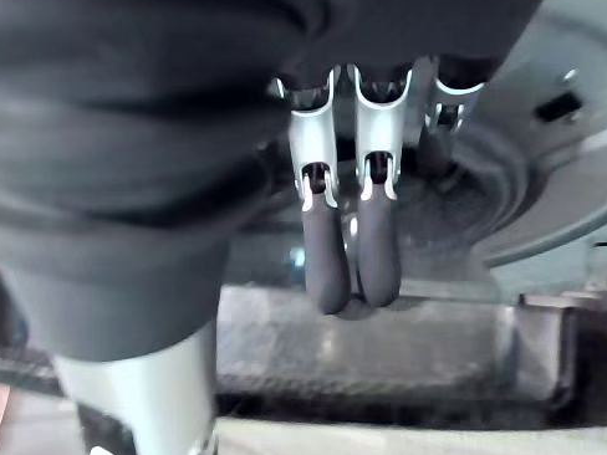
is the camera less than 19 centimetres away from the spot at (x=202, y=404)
Yes
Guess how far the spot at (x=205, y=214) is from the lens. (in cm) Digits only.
6.4
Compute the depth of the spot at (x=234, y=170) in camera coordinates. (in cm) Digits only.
6.5
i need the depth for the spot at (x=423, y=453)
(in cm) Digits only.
64.3
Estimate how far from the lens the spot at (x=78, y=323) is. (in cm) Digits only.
6.5
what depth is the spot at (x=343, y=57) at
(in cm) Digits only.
8.1
